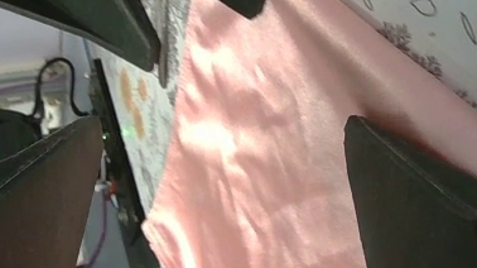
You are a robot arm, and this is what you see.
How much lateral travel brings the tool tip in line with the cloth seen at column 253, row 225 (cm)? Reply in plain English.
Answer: To be in line with the cloth seen at column 253, row 225, the fingertips should slide 1.4 cm to the right.
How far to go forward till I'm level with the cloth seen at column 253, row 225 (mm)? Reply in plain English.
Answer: The approach depth from the fingertips to the cloth seen at column 253, row 225 is about 11 mm.
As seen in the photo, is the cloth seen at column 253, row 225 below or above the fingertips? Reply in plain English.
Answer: The cloth seen at column 253, row 225 appears below the fingertips in the photo.
